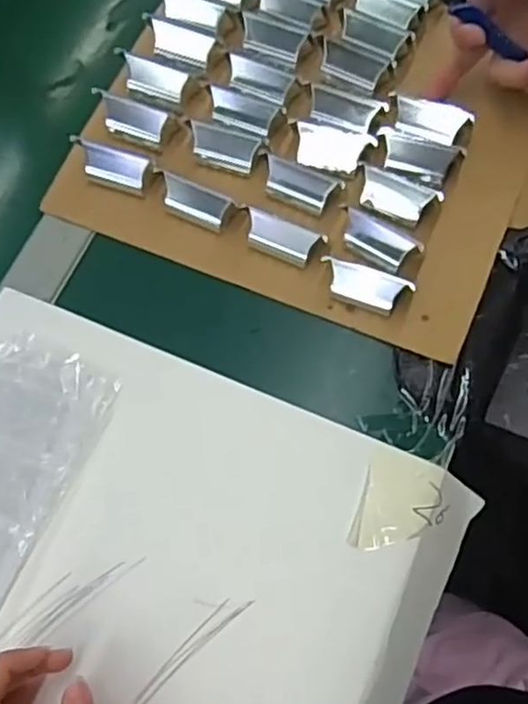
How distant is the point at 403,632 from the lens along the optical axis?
39.3cm

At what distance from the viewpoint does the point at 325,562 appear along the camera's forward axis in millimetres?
401

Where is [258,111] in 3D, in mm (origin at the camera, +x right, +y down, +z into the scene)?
(-4, -183, 539)

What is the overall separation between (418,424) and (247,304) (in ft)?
0.487

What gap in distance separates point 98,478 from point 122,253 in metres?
0.173

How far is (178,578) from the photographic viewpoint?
396 mm

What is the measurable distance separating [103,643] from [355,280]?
0.286 m

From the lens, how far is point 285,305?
1.565 feet

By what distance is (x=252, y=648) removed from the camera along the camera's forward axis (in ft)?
1.258

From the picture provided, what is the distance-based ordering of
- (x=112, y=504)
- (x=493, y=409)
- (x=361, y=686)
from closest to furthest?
1. (x=361, y=686)
2. (x=112, y=504)
3. (x=493, y=409)

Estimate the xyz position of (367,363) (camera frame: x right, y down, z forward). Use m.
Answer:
(0.073, 0.010, 0.458)

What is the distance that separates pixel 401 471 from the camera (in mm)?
419

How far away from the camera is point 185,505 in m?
0.413

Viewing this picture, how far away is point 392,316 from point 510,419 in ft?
0.691

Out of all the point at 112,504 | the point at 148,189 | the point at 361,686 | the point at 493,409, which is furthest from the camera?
the point at 493,409

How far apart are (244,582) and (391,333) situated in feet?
0.656

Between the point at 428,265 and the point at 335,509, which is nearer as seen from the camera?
the point at 335,509

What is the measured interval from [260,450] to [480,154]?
287mm

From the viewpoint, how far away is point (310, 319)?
0.473m

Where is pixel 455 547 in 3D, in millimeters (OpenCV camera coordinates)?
(131, 134, 429)

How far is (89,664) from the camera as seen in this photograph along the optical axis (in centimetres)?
37.1

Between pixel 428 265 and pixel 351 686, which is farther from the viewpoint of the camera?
pixel 428 265

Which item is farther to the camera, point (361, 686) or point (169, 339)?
point (169, 339)
